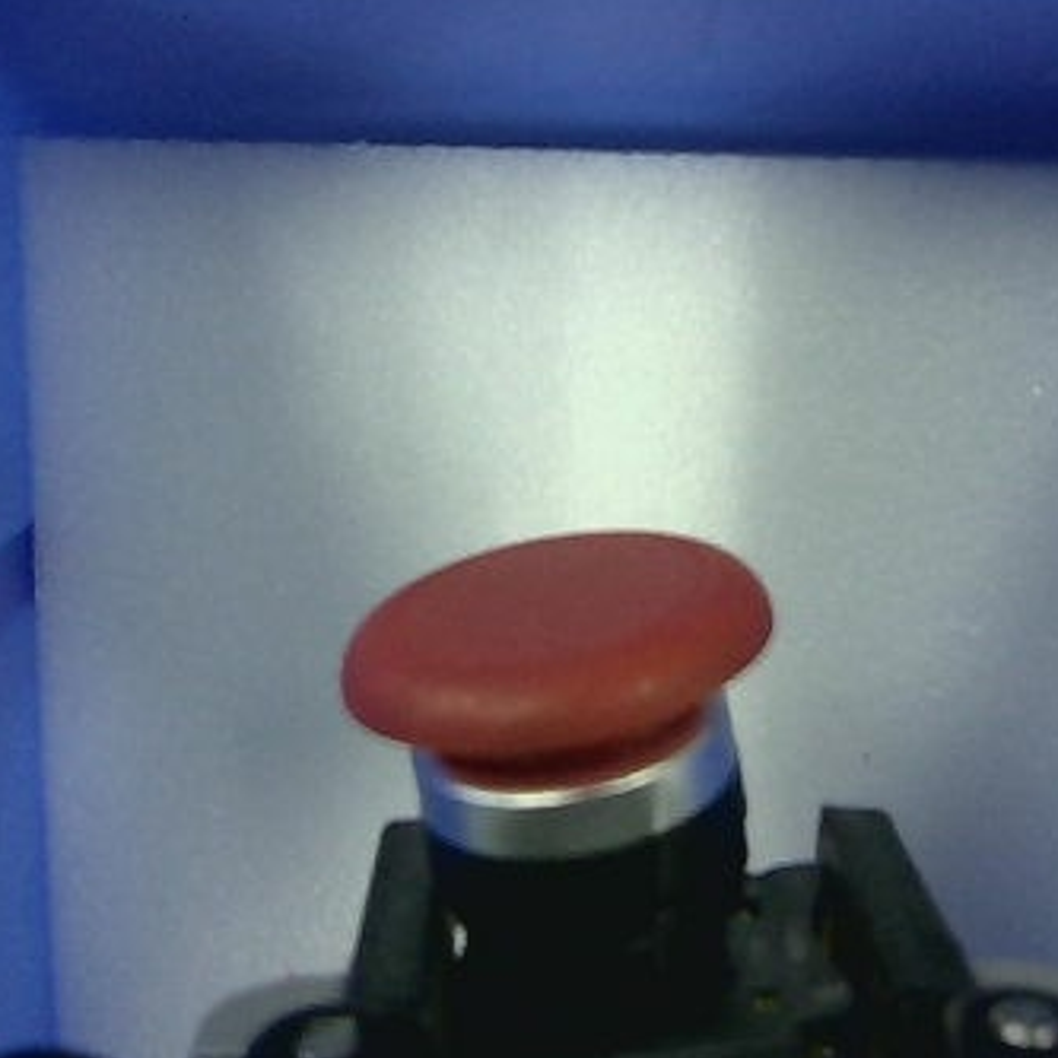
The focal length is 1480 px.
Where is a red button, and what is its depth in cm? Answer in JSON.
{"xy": [557, 656], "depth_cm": 13.9}
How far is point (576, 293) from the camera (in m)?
0.197
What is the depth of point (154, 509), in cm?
20.2
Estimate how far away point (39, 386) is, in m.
0.198
